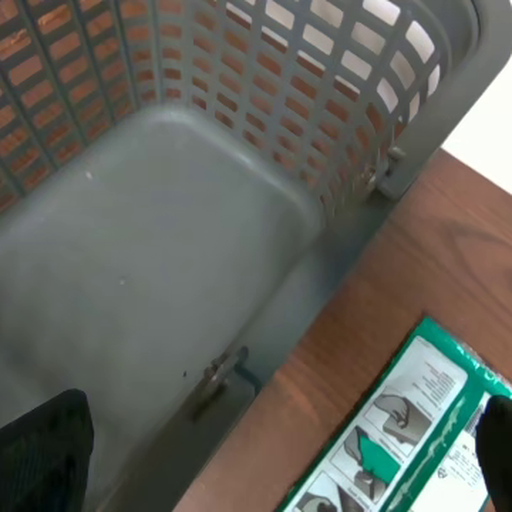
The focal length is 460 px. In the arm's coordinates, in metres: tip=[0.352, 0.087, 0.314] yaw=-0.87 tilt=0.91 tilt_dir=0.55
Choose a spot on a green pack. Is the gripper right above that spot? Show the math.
Green pack: at (400, 425)
Going straight down, the gripper lands at: (214, 460)
Offset right in the picture ≈ 0.158 m
Offset up in the picture ≈ 0.029 m
Picture right, in the arm's axes = (cos(yaw), sin(yaw)) = (cos(-0.87), sin(-0.87)) = (0.645, -0.764)
Picture up, in the arm's axes = (-sin(yaw), cos(yaw)) = (0.764, 0.645)
Move = offset right * picture right + offset up * picture up = 0.158 * (0.645, -0.764) + 0.029 * (0.764, 0.645) = (0.124, -0.102) m
Target = tip + move = (0.352, 0.087) + (0.124, -0.102) = (0.476, -0.015) m
Length of the move = sqrt(0.124^2 + (-0.102)^2) = 0.161 m
Lined up (within 0.02 m)? 0.161 >= 0.02, so no
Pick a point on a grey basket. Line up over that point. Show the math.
Grey basket: at (157, 214)
Going straight down, the gripper lands at: (214, 460)
Offset right in the picture ≈ -0.073 m
Offset up in the picture ≈ 0.220 m
Picture right, in the arm's axes = (cos(yaw), sin(yaw)) = (cos(-0.87), sin(-0.87)) = (0.645, -0.764)
Picture up, in the arm's axes = (-sin(yaw), cos(yaw)) = (0.764, 0.645)
Move = offset right * picture right + offset up * picture up = -0.073 * (0.645, -0.764) + 0.220 * (0.764, 0.645) = (0.121, 0.198) m
Target = tip + move = (0.352, 0.087) + (0.121, 0.198) = (0.473, 0.285) m
Length of the move = sqrt(0.121^2 + 0.198^2) = 0.232 m
Lined up before moving (within 0.02 m)? 0.232 >= 0.02, so no
